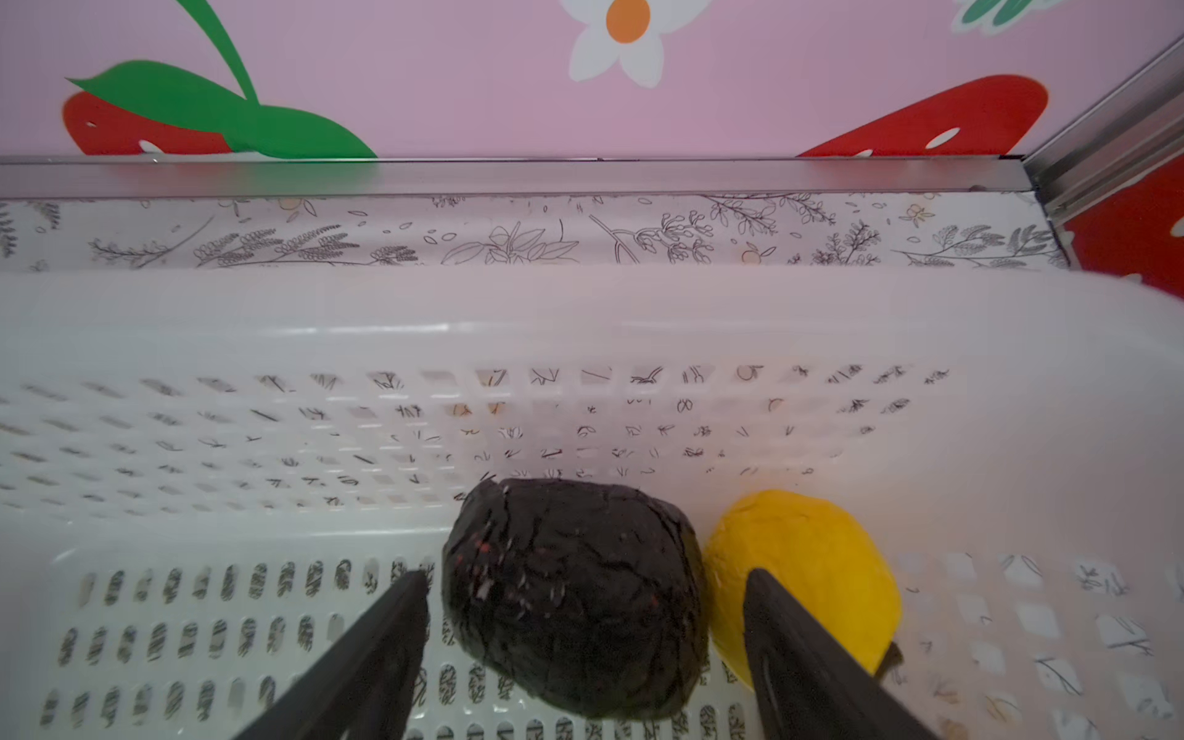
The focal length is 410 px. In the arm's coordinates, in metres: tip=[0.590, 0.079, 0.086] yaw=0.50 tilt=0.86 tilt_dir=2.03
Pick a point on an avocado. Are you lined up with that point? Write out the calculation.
Avocado: at (571, 602)
Going straight down, the gripper lands at: (581, 596)
Error right in the image ≈ -0.003 m
Error up in the image ≈ -0.001 m
Image right, in the arm's axes = (cos(yaw), sin(yaw)) = (cos(0.50), sin(0.50)) = (0.878, 0.479)
Image up, in the arm's axes = (-sin(yaw), cos(yaw)) = (-0.479, 0.878)
Move = error right × image right + error up × image up = -0.003 × (0.878, 0.479) + (-0.001) × (-0.479, 0.878) = (-0.002, -0.002) m
Target = tip + move = (0.590, 0.079) + (-0.002, -0.002) = (0.588, 0.077) m
Distance to move = √((-0.002)² + (-0.002)²) = 0.003 m
Lined up (within 0.02 m)? 0.003 < 0.02, so yes
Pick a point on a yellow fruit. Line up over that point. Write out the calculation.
Yellow fruit: at (814, 557)
Going straight down, the gripper lands at: (581, 596)
Error right in the image ≈ 0.061 m
Error up in the image ≈ 0.008 m
Image right, in the arm's axes = (cos(yaw), sin(yaw)) = (cos(0.50), sin(0.50)) = (0.878, 0.479)
Image up, in the arm's axes = (-sin(yaw), cos(yaw)) = (-0.479, 0.878)
Move = error right × image right + error up × image up = 0.061 × (0.878, 0.479) + 0.008 × (-0.479, 0.878) = (0.050, 0.036) m
Target = tip + move = (0.590, 0.079) + (0.050, 0.036) = (0.640, 0.115) m
Distance to move = √(0.050² + 0.036²) = 0.062 m
Lined up to begin with (within 0.02 m)? 0.062 ≥ 0.02, so no
